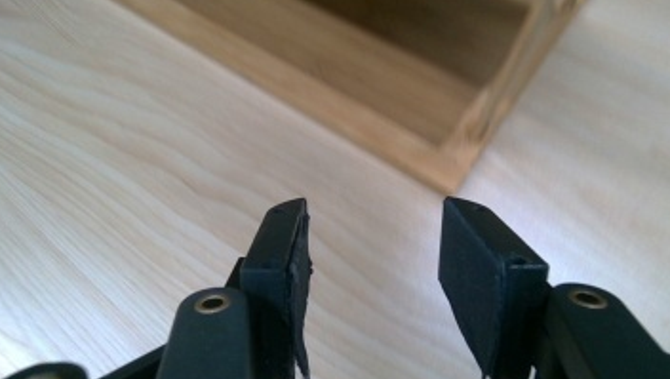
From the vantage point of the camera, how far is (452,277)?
91 millimetres

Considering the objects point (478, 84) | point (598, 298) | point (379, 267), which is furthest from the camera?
point (478, 84)

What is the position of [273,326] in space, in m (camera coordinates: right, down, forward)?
(-0.011, 0.024, 0.073)

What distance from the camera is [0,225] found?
0.741 ft

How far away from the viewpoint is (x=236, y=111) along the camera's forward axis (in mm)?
259

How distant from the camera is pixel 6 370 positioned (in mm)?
192

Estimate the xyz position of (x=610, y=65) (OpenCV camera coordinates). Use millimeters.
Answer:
(183, -82, 272)

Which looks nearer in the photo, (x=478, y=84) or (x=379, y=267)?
(x=379, y=267)

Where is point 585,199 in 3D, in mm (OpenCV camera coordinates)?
(140, 5, 228)

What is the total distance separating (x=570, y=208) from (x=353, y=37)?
17.3cm

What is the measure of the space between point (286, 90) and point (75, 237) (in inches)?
5.68

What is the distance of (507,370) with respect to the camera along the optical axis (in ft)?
0.241

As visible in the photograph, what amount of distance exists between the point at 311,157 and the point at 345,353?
110 millimetres

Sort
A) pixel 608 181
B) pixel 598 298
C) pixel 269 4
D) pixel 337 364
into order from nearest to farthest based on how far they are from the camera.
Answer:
pixel 598 298 → pixel 337 364 → pixel 608 181 → pixel 269 4

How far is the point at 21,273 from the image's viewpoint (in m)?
0.213

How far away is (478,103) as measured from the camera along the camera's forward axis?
0.815ft

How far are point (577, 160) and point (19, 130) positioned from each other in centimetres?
33.5

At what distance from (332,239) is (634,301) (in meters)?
0.155

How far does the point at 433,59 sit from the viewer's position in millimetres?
271

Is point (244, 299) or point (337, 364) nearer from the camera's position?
point (244, 299)

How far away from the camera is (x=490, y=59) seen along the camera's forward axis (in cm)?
27.1

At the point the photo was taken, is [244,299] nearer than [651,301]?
Yes

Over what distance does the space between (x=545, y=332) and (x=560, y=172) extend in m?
0.196
